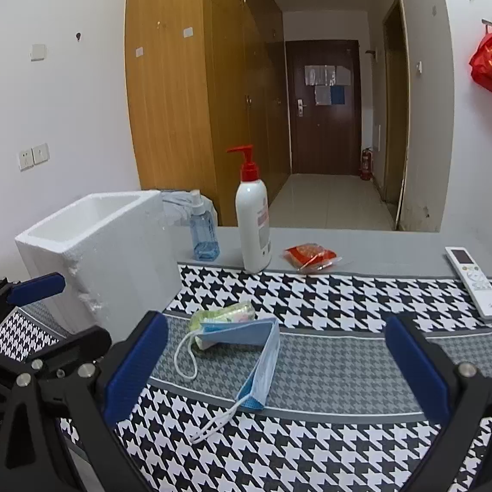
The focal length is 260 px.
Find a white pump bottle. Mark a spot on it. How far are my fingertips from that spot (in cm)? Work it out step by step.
Where the fingertips would meet: pixel (278, 310), depth ≈ 12.9 cm
White pump bottle: pixel (252, 225), depth ≈ 39.2 cm
Forward = object depth − fingertip depth = 39.2 − 12.9 = 26.3 cm
Right of the fingertips ≈ -3.7 cm
Down from the fingertips ≈ -5.5 cm
Distance = √(forward² + right² + down²) = √(26.3² + (-3.7)² + (-5.5)²) = 27.1 cm
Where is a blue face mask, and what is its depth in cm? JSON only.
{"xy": [269, 356], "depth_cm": 24.3}
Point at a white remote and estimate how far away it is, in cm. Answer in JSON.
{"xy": [475, 281], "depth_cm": 32.5}
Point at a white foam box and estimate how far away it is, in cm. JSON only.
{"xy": [103, 255], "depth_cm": 24.1}
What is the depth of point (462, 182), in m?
1.076
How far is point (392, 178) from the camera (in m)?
2.595
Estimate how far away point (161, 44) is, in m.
1.140
